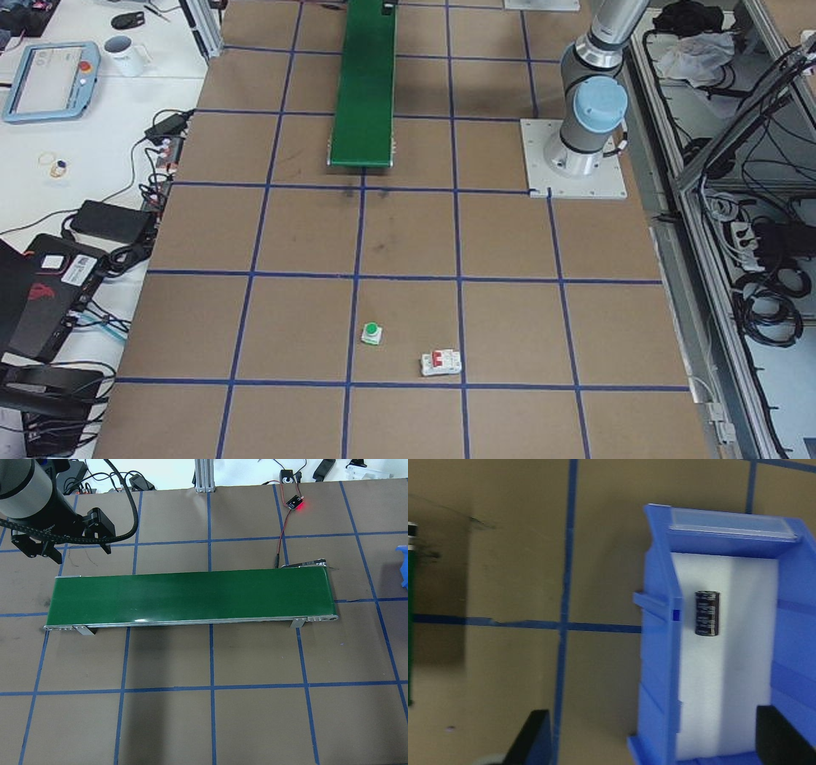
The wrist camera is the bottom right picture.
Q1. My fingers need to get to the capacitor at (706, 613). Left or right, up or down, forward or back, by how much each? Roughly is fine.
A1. 9 centimeters to the right; 0 centimeters up; 26 centimeters forward

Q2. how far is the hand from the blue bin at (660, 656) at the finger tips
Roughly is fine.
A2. ~19 centimeters

